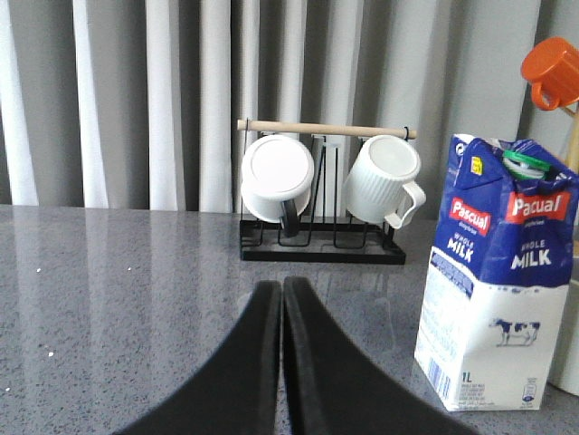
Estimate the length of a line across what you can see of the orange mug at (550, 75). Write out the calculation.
Real size ≈ 9.4 cm
Edges: (550, 38), (550, 110)
Size in pixels = 110 - 38 = 72 px
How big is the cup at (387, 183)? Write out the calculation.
Real size ≈ 11.4 cm
Edges: (369, 222), (408, 143)
Size in pixels = √((408 - 369)² + (222 - 143)²) = 88 px
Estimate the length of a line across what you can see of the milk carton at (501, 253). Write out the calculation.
Real size ≈ 20.0 cm
Edges: (477, 409), (520, 140)
Size in pixels = √((520 - 477)² + (409 - 140)²) = 272 px
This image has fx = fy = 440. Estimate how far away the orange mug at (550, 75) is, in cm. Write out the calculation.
Distance from the camera = focal length × real size / size in pixels = 440 × 9.4 / 72 = 57.4 cm
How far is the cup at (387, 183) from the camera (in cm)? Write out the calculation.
Distance from the camera = focal length × real size / size in pixels = 440 × 11.4 / 88 = 57.0 cm
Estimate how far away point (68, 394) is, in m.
0.325
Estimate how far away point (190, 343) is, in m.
0.395
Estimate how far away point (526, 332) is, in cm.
30.9
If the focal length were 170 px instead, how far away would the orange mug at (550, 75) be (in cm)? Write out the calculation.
Distance from the camera = focal length × real size / size in pixels = 170 × 9.4 / 72 = 22.2 cm
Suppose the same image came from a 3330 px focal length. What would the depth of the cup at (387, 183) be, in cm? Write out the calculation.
Distance from the camera = focal length × real size / size in pixels = 3330 × 11.4 / 88 = 431.4 cm
